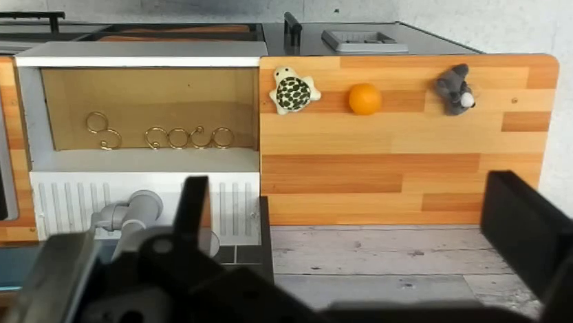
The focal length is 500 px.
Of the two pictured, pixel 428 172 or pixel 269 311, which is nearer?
pixel 269 311

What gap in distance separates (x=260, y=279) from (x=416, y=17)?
47.63 inches

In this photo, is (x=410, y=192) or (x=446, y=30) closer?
(x=410, y=192)

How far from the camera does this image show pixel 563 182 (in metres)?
1.363

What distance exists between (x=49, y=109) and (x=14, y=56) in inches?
4.65

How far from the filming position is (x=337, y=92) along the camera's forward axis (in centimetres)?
68.3

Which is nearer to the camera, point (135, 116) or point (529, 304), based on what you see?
point (529, 304)

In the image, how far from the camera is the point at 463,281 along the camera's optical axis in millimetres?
642

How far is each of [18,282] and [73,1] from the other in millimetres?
787

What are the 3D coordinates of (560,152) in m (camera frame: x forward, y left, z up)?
(1.332, -0.704, 0.025)

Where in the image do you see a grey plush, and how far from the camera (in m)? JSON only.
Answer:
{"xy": [454, 89], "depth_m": 0.657}

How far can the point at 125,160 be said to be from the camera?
0.761 metres

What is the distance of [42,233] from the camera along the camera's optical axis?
74.4 centimetres

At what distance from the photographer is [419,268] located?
66.5 centimetres

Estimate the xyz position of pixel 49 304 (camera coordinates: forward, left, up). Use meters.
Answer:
(0.093, 0.044, -0.026)

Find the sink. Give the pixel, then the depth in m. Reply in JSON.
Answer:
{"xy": [147, 47], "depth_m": 0.742}

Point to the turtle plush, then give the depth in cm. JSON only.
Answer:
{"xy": [294, 89], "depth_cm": 67.0}

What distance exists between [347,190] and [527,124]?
0.262m

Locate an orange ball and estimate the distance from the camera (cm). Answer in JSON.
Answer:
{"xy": [364, 98], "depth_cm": 66.3}

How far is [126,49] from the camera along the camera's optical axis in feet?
2.402

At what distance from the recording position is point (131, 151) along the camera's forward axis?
79.7cm
